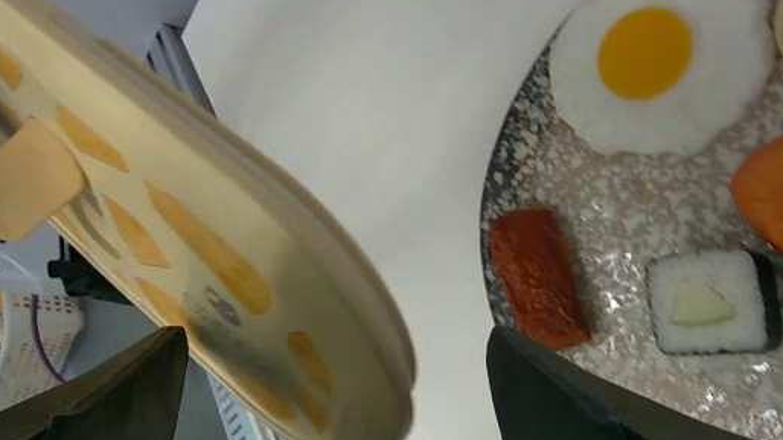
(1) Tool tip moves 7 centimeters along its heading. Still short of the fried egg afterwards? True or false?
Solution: true
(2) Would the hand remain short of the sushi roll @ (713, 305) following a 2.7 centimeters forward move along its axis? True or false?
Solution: true
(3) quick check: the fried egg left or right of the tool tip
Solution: right
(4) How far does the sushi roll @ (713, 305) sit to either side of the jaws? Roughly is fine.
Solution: 15 centimeters right
